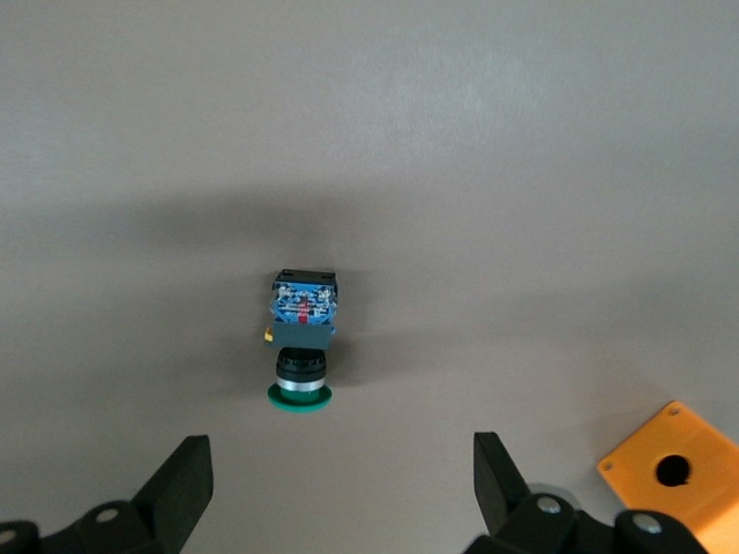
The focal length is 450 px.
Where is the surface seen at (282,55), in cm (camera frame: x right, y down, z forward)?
(-4.8, -11.8, 23.6)

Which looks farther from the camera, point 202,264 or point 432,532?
point 432,532

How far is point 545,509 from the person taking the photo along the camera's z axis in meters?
0.102

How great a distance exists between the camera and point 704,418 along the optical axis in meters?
0.308

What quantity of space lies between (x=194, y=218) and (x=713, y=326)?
333 millimetres

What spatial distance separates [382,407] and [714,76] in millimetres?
274

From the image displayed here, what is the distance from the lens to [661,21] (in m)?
0.238

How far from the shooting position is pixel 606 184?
261 mm

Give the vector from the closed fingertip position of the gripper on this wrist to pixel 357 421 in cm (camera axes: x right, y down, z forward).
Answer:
(0.1, 3.6, 13.4)

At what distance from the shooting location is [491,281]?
274 mm

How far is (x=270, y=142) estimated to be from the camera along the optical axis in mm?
248

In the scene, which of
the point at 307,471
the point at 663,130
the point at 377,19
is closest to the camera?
the point at 377,19

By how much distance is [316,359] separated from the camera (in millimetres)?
258

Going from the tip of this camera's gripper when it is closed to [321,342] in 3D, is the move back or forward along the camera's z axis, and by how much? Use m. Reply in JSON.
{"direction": "forward", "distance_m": 0.088}

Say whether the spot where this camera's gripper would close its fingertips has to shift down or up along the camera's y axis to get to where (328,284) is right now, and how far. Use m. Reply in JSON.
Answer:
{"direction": "up", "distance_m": 0.057}

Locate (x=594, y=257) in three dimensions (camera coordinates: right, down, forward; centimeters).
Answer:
(13.6, -1.3, 27.3)

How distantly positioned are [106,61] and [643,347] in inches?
14.21

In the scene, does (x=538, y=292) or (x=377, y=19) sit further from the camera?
(x=538, y=292)

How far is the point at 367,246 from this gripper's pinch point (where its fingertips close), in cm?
12.9

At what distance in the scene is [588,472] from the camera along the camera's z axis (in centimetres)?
31.6

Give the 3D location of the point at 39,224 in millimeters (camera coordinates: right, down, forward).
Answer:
(-192, -31, 255)

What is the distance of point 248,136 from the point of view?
0.808 feet

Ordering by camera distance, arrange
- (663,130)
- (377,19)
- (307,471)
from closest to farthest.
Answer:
1. (377,19)
2. (663,130)
3. (307,471)

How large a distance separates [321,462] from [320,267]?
0.138 meters

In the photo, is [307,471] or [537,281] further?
[307,471]

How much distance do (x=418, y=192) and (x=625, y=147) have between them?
122mm

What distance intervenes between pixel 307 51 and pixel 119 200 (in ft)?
0.442
